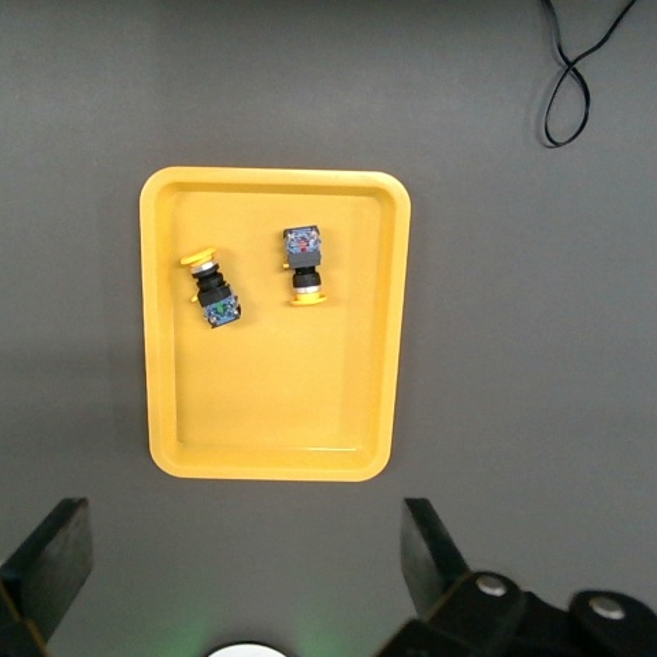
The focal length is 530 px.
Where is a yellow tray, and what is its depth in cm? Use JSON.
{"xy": [281, 393], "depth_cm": 59.5}
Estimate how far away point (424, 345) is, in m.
0.58
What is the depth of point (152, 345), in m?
0.56
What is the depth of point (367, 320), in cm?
57.3
